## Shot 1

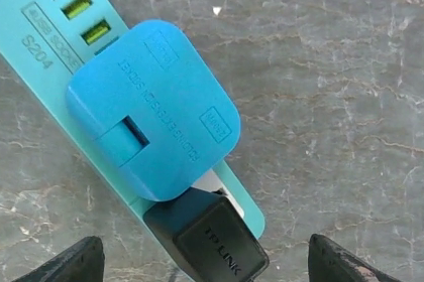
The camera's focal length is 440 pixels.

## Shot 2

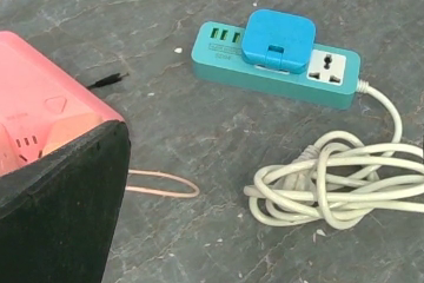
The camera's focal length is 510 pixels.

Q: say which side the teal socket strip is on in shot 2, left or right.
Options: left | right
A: right
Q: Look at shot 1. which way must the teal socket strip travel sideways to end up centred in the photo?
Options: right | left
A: right
